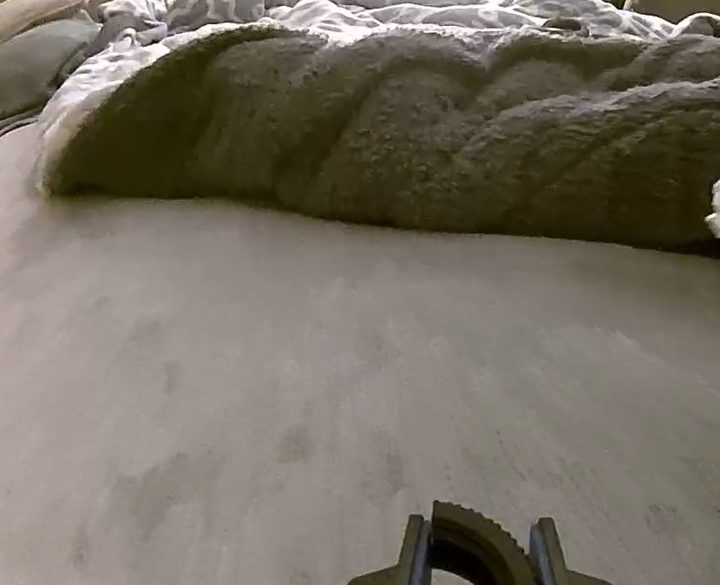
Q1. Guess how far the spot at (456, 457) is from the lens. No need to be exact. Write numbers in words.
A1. six inches

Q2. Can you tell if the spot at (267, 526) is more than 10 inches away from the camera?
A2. nope

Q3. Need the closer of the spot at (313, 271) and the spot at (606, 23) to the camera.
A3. the spot at (313, 271)

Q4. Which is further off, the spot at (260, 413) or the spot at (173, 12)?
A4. the spot at (173, 12)

